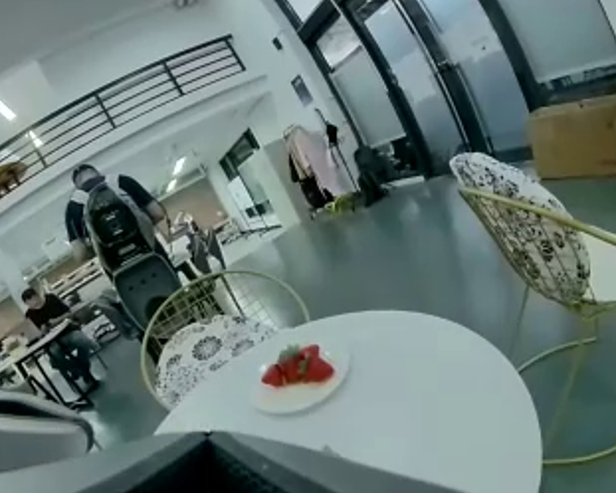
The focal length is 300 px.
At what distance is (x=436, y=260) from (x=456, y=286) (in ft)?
1.323

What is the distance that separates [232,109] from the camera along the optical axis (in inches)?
186.52

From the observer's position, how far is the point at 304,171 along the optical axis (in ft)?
15.412

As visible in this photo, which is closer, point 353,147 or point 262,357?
point 262,357

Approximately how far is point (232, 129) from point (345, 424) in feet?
18.163

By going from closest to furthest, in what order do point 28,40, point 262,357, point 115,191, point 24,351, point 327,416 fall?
point 327,416
point 262,357
point 115,191
point 24,351
point 28,40

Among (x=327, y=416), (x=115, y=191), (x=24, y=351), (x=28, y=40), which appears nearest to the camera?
(x=327, y=416)

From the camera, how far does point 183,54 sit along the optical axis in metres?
4.337

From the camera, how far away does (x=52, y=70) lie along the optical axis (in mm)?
3314

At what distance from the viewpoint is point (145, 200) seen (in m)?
1.435

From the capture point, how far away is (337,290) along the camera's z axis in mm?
2443

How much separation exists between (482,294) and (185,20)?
5802 mm

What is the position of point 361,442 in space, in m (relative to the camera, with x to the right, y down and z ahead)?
(0.064, 0.191, 0.270)

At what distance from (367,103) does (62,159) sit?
4.413m

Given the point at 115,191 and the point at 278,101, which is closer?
the point at 115,191

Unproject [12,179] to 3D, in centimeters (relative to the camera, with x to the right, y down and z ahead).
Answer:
(-438.1, -127.0, 317.5)

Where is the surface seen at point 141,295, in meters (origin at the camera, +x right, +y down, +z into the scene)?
(-0.808, 0.233, 1.298)

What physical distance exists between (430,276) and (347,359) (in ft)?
6.036

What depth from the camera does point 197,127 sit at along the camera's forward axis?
450.9 cm

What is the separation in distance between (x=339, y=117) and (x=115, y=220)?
3941mm

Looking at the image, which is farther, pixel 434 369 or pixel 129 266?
pixel 129 266

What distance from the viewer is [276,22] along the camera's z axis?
4.082m

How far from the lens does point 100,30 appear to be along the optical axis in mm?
3641
